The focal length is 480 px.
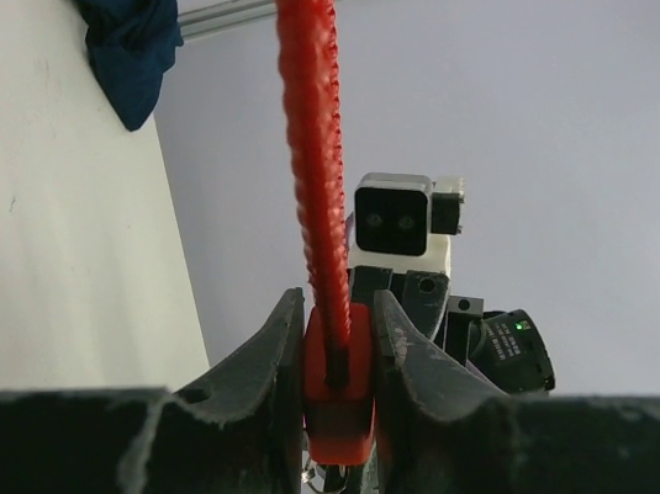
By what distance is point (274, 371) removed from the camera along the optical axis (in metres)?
0.087

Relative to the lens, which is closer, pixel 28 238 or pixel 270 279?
pixel 28 238

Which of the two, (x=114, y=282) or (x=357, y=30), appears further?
(x=357, y=30)

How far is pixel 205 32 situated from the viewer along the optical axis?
2.717 feet

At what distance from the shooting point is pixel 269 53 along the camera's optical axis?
2.695 ft

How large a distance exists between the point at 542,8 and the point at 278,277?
0.643m

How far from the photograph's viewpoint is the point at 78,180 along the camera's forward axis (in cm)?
49.3

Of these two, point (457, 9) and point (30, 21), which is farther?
point (457, 9)

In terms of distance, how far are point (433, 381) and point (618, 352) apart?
818mm

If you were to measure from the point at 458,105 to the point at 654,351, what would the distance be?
51.0 cm

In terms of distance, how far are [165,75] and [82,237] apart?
458 millimetres

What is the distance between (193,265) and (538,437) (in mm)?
806

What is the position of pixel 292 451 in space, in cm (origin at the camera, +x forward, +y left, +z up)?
(10.4, 0.8, -4.4)

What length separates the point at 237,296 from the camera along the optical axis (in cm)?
79.5

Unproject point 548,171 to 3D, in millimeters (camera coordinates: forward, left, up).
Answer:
(778, -361, 125)

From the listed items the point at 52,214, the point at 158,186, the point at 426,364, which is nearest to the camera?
the point at 426,364

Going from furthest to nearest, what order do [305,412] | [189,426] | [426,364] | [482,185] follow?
[482,185] > [305,412] > [426,364] > [189,426]

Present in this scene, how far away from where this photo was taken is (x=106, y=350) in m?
0.469

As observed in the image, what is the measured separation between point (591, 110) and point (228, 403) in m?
0.878

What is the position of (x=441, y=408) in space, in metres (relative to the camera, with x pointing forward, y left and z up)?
(0.065, -0.015, -0.022)

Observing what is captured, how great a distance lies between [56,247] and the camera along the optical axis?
430mm

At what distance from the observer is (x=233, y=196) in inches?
31.77

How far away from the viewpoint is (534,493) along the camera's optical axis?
0.110 ft
